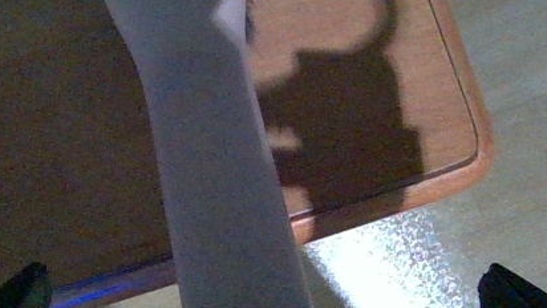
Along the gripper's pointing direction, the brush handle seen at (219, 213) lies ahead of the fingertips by 0.8 centimetres.
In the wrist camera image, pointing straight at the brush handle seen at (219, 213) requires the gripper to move up.
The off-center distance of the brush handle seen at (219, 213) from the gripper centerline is 0.8 centimetres to the left.
